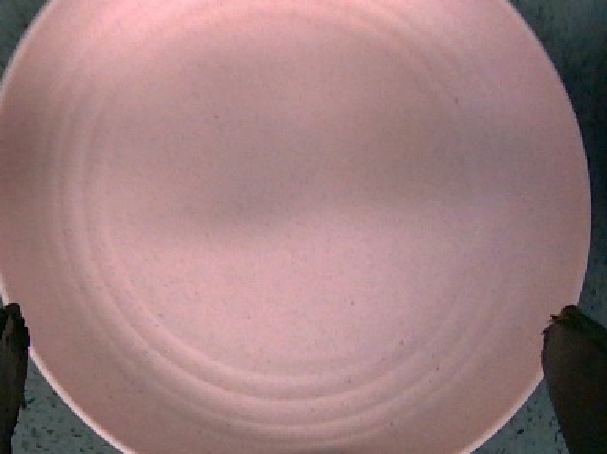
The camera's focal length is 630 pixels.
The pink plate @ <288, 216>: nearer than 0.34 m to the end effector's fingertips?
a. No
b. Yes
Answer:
b
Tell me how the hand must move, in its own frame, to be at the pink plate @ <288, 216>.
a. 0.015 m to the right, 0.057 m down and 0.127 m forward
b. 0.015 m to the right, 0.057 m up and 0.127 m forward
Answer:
a
